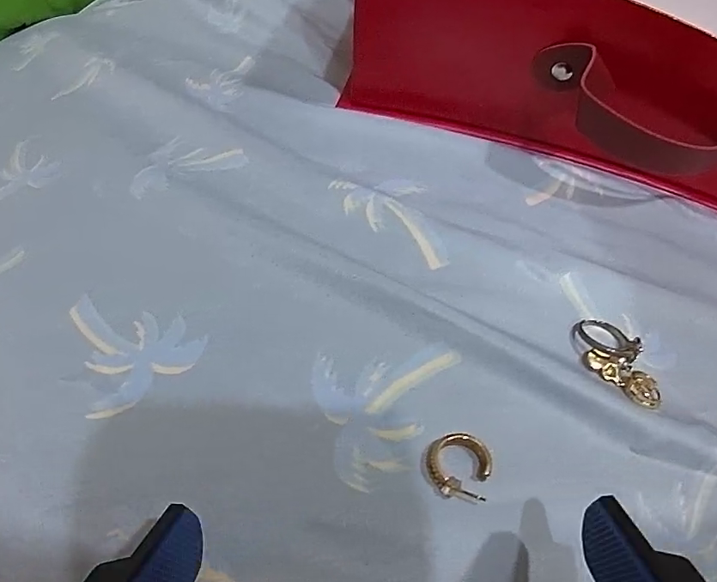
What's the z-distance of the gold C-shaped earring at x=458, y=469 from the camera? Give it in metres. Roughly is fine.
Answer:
0.14 m
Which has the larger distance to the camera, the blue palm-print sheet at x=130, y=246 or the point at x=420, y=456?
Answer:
the blue palm-print sheet at x=130, y=246
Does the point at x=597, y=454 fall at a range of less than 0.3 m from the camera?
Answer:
yes
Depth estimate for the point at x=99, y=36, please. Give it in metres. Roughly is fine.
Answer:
0.30 m
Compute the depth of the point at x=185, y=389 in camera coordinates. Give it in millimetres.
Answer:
147 mm
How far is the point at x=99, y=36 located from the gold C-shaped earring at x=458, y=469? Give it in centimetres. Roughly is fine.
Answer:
34 cm
